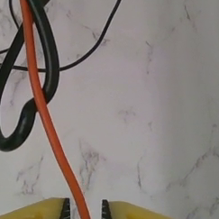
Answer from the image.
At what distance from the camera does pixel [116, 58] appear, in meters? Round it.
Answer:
It's about 0.26 meters away.
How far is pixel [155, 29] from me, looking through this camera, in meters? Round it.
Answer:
Pixel [155, 29] sits about 0.26 meters away.
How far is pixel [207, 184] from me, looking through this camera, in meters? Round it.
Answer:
Close to 0.28 meters.
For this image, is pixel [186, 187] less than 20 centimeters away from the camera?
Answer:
no
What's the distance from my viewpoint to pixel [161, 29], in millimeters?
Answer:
I'd estimate 266 millimeters.
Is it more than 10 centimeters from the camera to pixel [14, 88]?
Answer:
yes
